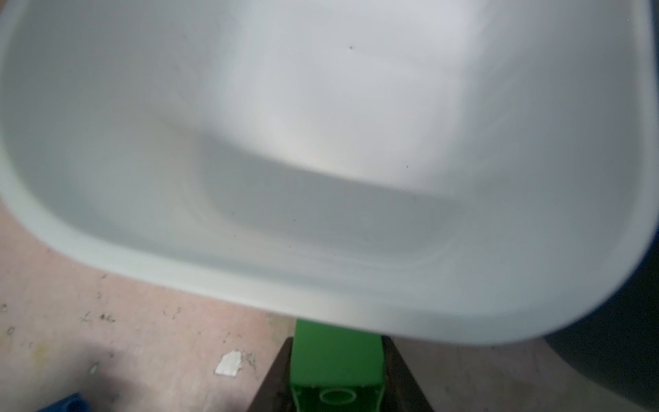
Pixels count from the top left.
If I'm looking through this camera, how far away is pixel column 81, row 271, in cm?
11.1 centimetres
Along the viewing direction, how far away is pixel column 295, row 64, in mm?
127 millimetres
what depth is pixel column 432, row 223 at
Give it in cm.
11.2 centimetres
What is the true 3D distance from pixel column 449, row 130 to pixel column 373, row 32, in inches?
2.7 inches
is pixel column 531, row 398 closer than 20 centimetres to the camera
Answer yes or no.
yes
